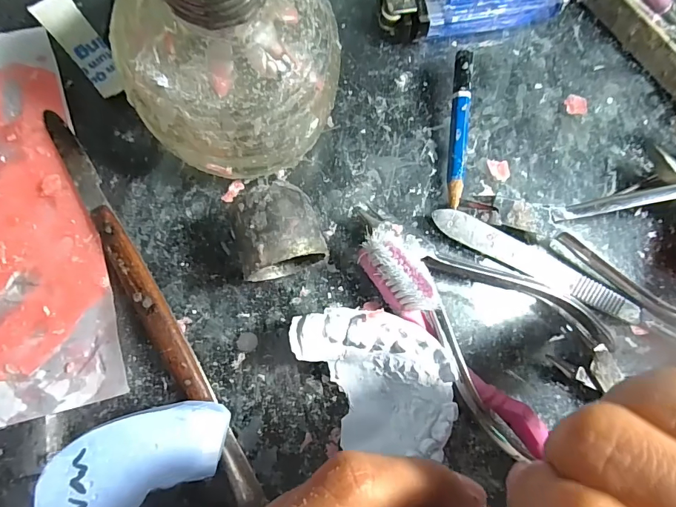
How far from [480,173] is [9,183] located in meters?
0.191

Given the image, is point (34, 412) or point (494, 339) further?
point (494, 339)

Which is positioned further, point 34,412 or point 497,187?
point 497,187

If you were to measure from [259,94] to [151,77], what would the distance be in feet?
0.108

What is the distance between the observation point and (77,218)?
16.3 cm

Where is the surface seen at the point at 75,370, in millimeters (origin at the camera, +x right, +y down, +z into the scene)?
(-98, 45, 155)

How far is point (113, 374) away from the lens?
0.154 m

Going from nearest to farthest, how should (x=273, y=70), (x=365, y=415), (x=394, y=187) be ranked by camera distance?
1. (x=273, y=70)
2. (x=365, y=415)
3. (x=394, y=187)

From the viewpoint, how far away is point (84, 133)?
0.171 metres

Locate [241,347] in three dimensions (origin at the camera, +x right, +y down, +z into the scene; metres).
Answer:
(-0.038, 0.038, 0.165)

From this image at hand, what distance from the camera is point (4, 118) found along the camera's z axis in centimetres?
16.7

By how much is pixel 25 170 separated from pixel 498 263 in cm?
19.5

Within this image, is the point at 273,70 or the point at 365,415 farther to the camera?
the point at 365,415

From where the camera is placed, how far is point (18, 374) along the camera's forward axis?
0.151 metres

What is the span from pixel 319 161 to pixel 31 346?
133mm

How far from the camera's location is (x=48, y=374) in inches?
6.01

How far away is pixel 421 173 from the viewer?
0.621 feet

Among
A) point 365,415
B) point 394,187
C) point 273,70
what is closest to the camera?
point 273,70

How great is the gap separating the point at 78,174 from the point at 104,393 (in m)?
0.084

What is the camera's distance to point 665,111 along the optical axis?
8.22 inches

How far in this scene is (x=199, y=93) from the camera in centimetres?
13.6

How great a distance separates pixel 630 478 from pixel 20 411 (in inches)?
7.29

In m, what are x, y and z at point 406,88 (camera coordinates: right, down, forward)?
(0.031, -0.072, 0.195)
